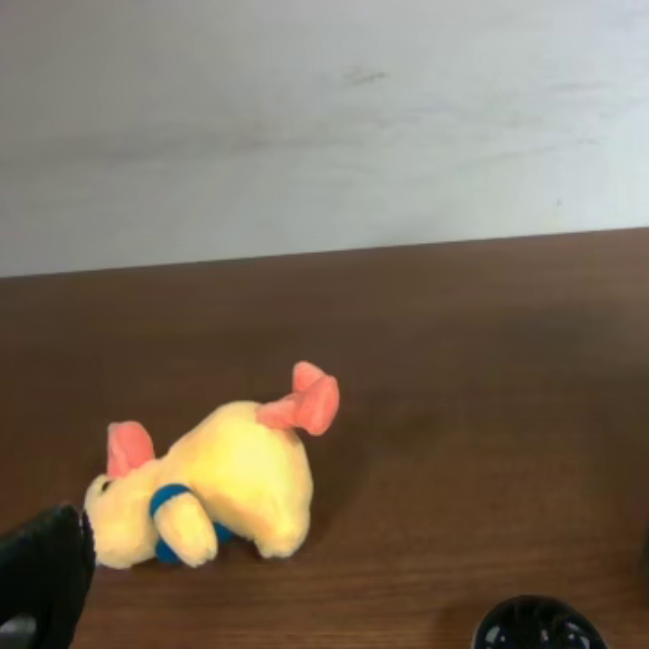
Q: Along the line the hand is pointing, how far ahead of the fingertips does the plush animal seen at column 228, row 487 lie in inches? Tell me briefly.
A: 5.8 inches along the approach axis.
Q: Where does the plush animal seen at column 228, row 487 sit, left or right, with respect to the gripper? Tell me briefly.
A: The plush animal seen at column 228, row 487? left.
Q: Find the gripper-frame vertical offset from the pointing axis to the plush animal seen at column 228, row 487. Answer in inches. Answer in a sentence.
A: The gripper should go 4.8 inches down.
